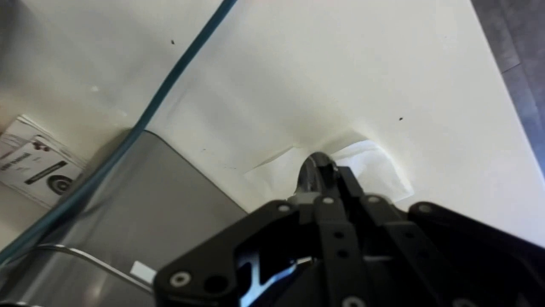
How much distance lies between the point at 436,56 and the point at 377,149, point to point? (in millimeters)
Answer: approx. 118 mm
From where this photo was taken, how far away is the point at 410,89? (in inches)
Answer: approx. 12.6 in
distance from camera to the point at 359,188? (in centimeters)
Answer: approx. 14.1 cm
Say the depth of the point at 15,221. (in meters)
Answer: approx. 0.446 m
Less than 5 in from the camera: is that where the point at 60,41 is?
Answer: no
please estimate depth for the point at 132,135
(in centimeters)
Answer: approx. 30.4 cm
